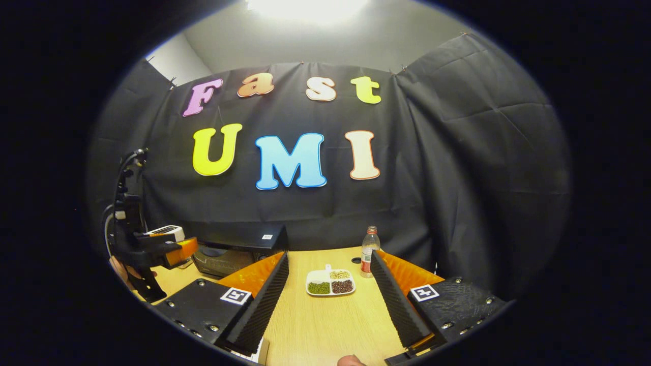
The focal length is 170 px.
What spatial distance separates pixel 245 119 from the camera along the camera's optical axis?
0.74m

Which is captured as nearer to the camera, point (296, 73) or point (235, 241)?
point (235, 241)

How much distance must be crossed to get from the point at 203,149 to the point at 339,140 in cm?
75.0

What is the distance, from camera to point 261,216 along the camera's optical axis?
73.4 cm

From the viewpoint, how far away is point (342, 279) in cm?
44.0

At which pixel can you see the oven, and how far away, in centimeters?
[238, 244], 38.4 centimeters

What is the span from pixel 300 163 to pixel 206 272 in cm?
67.9

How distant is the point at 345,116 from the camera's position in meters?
0.82

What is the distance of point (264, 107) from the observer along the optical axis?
30.07 inches

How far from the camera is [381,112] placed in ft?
2.79

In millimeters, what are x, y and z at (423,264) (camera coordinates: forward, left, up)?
(733, -570, -516)

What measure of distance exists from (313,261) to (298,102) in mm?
901

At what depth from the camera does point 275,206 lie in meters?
0.75

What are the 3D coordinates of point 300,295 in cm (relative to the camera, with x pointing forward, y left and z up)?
(37.4, 7.7, -36.2)

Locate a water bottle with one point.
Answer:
(367,249)

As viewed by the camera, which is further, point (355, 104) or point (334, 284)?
point (355, 104)

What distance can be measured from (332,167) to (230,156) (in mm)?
529

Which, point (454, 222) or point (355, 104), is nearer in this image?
point (454, 222)

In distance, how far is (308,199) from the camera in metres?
0.77
